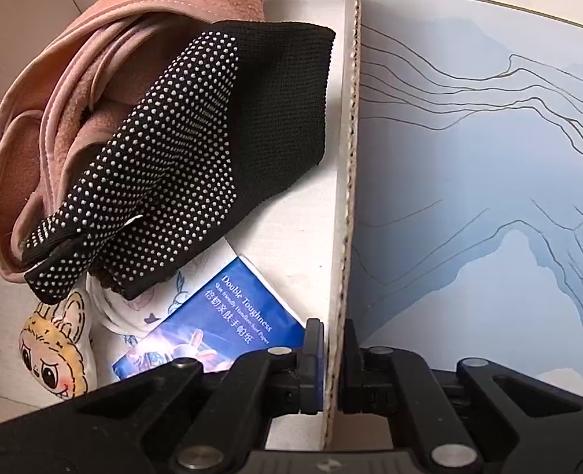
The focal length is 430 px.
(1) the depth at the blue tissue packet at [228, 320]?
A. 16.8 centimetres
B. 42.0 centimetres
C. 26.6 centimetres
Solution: A. 16.8 centimetres
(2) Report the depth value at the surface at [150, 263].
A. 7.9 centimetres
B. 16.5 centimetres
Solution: B. 16.5 centimetres
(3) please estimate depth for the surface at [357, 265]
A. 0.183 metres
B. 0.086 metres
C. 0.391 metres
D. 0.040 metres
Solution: A. 0.183 metres
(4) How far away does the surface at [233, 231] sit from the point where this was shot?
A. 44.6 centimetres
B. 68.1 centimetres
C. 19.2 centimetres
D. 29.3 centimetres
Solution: C. 19.2 centimetres
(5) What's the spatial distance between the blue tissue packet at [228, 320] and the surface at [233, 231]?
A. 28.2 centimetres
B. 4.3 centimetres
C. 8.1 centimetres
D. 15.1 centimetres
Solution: B. 4.3 centimetres
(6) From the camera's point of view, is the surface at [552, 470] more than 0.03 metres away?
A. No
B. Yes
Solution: B. Yes
